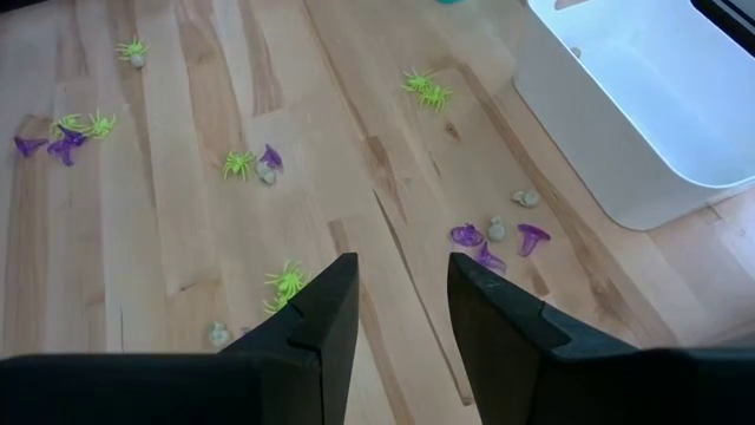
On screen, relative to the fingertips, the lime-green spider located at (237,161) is higher.
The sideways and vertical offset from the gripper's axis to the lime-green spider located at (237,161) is 13.1 cm left and 2.2 cm down.
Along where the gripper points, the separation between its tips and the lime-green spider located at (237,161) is 23.1 cm.
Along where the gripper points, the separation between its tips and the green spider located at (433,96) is 26.9 cm.
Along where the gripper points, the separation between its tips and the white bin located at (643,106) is 24.1 cm.
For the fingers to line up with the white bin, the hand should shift 22.0 cm right.
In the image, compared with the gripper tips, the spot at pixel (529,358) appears lower.
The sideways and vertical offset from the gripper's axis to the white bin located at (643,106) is 22.0 cm right and 2.4 cm up.
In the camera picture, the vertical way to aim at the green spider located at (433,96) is up.
